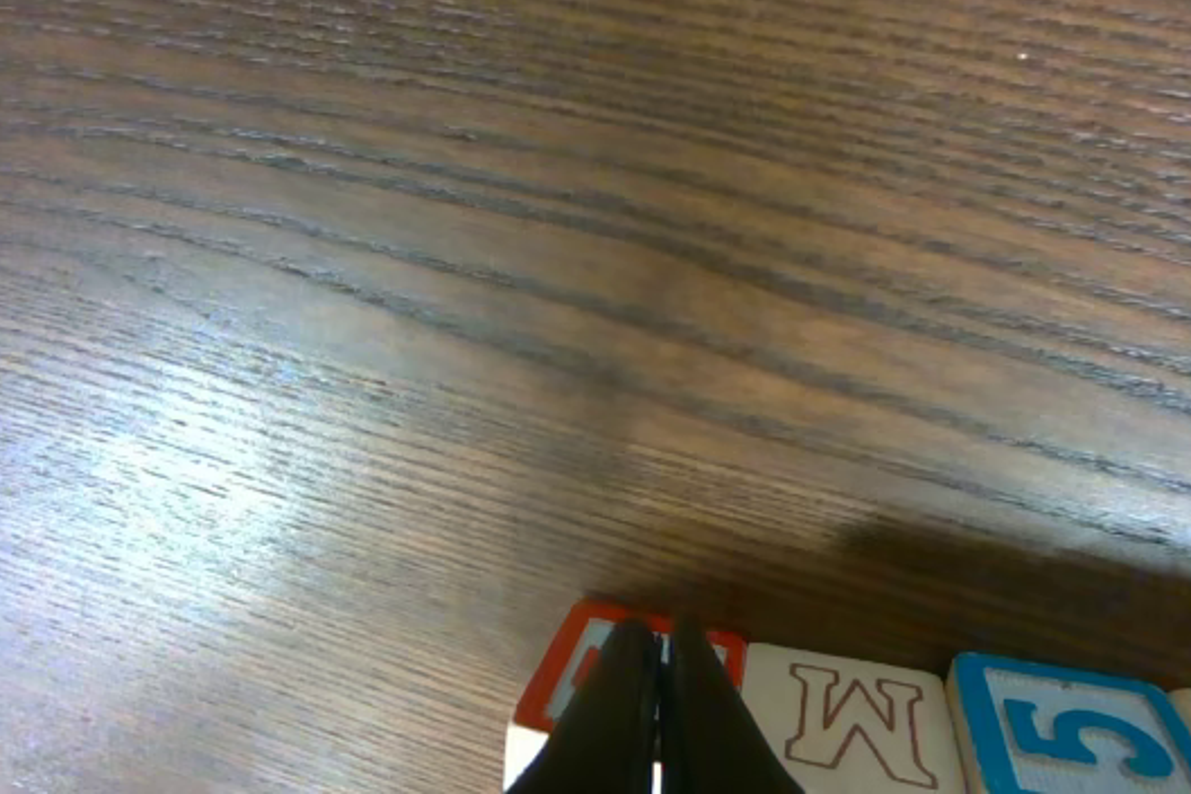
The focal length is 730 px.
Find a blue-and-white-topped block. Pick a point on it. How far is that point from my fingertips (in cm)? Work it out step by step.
Where the fingertips would meet: pixel (652, 654), depth ≈ 9.5 cm
Blue-and-white-topped block: pixel (1070, 729), depth ≈ 9.8 cm
Forward = object depth − fingertip depth = 9.8 − 9.5 = 0.3 cm
Right of the fingertips ≈ 5.7 cm
Down from the fingertips ≈ 1.2 cm
Distance = √(forward² + right² + down²) = √(0.3² + 5.7² + 1.2²) = 5.8 cm
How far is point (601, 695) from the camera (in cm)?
7.1
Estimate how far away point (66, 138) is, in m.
0.12
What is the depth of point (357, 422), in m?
0.12
